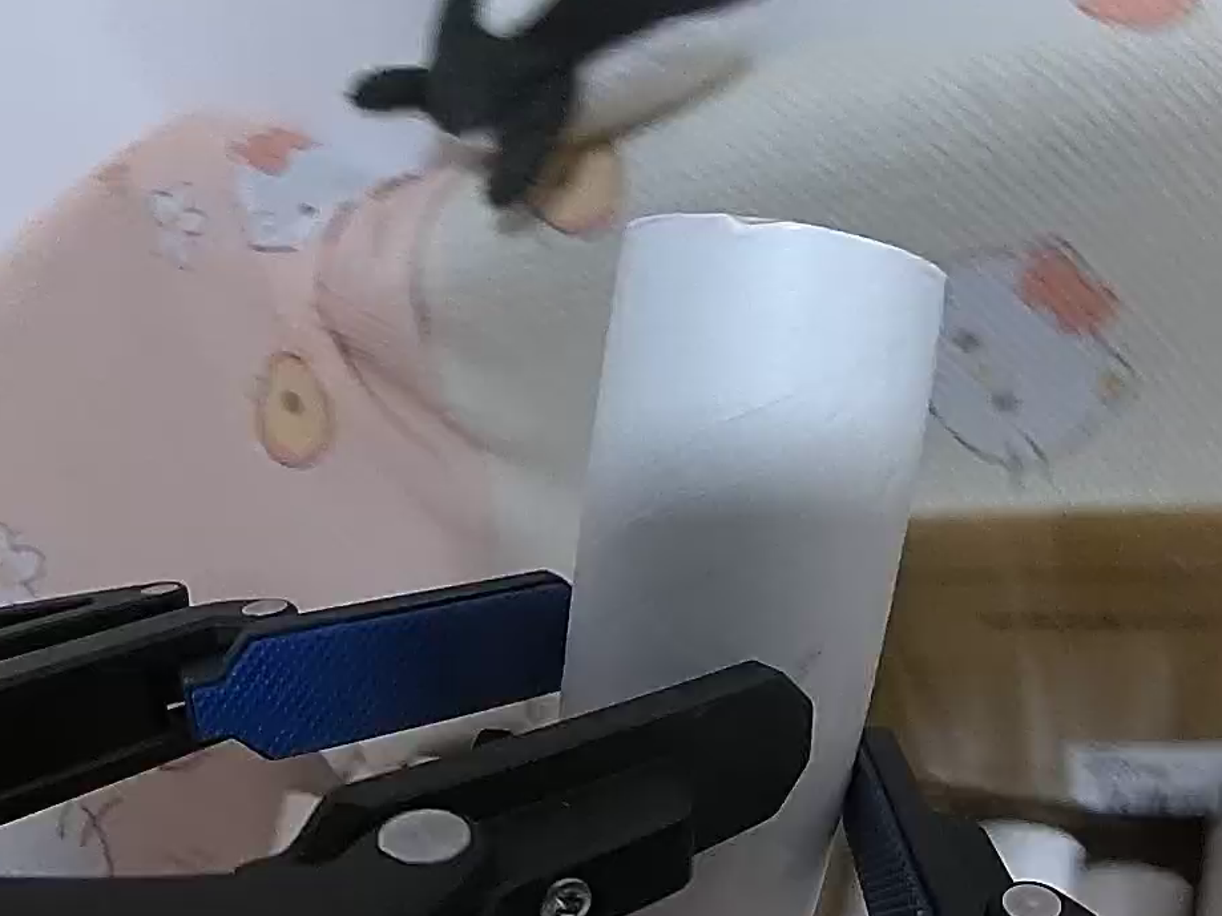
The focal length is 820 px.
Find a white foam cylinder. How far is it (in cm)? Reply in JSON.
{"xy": [765, 379], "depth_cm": 10.2}
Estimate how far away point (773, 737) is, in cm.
10.0
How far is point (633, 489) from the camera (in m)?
0.11
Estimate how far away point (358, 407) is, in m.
0.46
